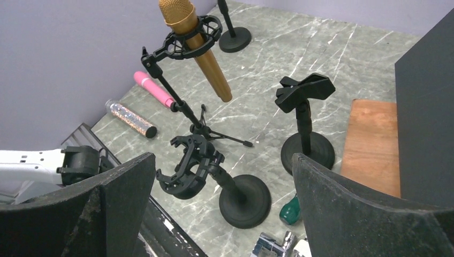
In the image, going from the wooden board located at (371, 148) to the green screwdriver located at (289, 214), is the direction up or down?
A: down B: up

A

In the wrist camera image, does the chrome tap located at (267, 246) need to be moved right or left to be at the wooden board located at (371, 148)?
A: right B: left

A

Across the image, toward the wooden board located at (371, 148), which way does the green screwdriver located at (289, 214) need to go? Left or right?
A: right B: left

A

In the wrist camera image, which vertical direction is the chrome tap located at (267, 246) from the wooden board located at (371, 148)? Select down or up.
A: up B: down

B

